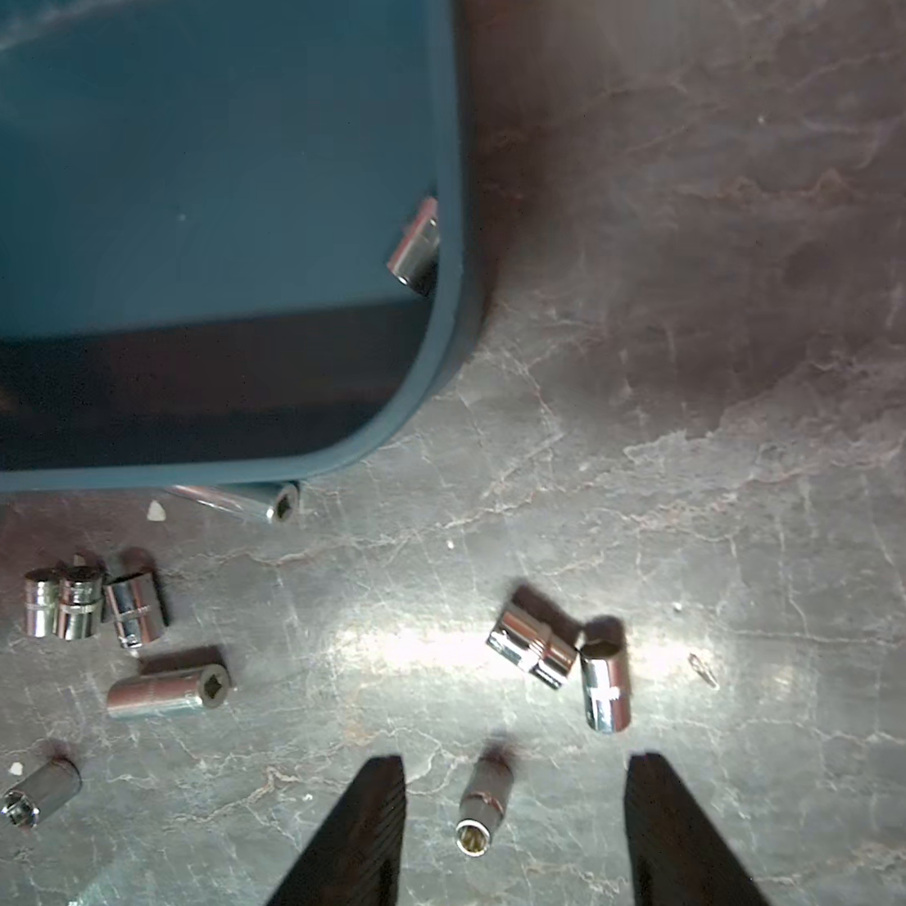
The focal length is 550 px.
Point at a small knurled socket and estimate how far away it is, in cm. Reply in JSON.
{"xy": [525, 640], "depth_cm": 18.7}
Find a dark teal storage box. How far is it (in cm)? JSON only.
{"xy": [77, 207], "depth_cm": 20.9}
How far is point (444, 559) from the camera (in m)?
0.204
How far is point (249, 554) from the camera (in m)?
0.222
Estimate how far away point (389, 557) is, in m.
0.209
